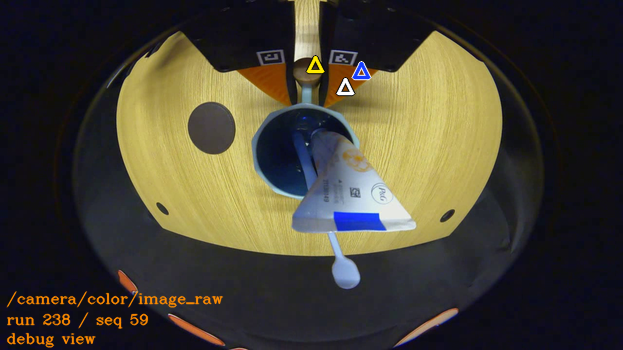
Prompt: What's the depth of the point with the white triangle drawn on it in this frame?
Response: 3.9 inches or so.

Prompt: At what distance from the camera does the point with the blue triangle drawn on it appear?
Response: Approximately 3.0 inches.

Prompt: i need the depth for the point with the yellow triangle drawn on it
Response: Roughly 3.4 inches.

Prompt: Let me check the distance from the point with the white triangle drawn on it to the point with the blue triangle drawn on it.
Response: Just about 1.0 inches.

